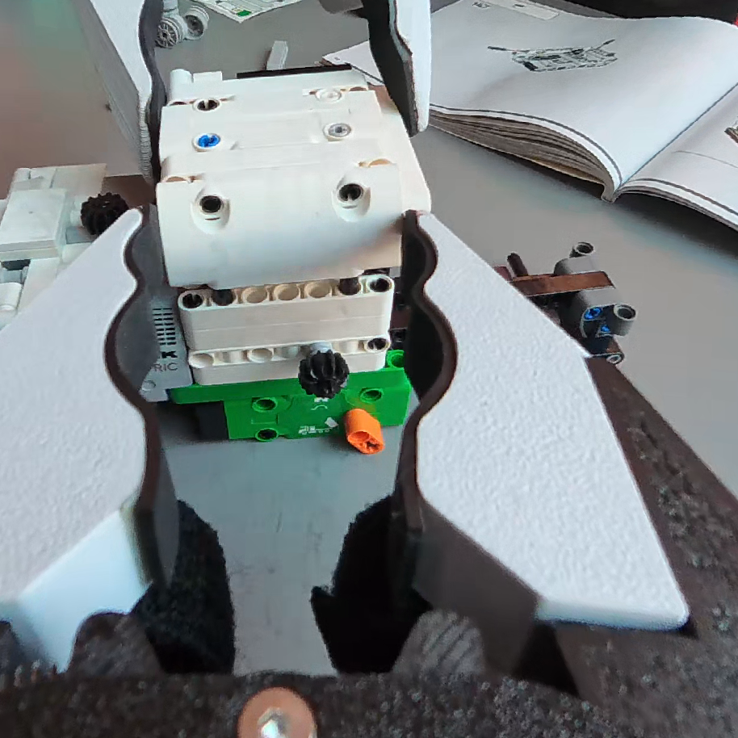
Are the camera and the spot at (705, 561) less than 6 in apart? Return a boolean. True
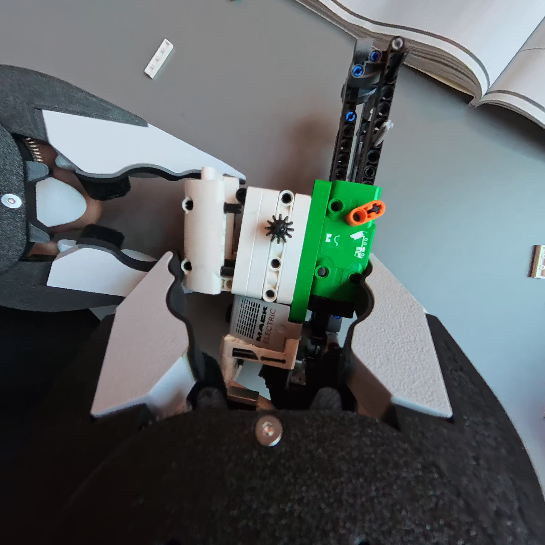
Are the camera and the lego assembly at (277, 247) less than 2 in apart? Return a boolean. False
